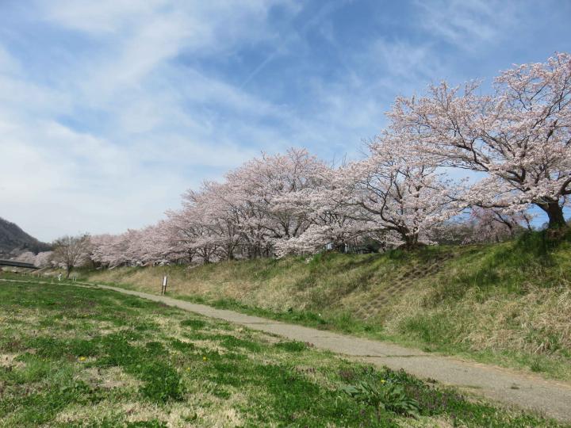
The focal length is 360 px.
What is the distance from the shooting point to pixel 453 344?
9758 mm

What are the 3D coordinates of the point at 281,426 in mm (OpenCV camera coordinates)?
(-46, 2252, 3863)

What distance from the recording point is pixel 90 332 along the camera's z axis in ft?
28.8

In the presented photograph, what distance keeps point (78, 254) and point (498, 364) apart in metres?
73.2

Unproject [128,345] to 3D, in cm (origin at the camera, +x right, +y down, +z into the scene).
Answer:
(-321, 269, 746)

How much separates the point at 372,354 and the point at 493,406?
155 inches

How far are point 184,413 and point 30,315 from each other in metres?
9.62

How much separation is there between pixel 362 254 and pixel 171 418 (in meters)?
18.2

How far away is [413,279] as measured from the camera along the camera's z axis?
15219mm

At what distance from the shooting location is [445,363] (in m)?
8.03

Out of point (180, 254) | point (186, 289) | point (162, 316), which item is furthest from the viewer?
point (180, 254)

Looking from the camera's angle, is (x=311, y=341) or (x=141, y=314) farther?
(x=141, y=314)

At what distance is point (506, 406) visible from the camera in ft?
16.5

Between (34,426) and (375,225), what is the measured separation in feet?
54.5

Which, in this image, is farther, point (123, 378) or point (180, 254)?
point (180, 254)

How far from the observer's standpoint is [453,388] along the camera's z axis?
19.2 feet

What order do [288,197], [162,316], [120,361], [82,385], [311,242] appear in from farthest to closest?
[288,197] > [311,242] > [162,316] > [120,361] > [82,385]

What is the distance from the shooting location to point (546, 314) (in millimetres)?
8961

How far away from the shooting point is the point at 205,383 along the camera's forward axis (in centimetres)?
522

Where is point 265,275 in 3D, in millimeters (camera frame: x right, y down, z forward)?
(-1383, 4204, 24891)

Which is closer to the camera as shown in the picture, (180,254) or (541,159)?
(541,159)

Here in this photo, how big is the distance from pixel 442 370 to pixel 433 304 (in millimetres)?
5166

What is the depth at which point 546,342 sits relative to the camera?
27.5 feet
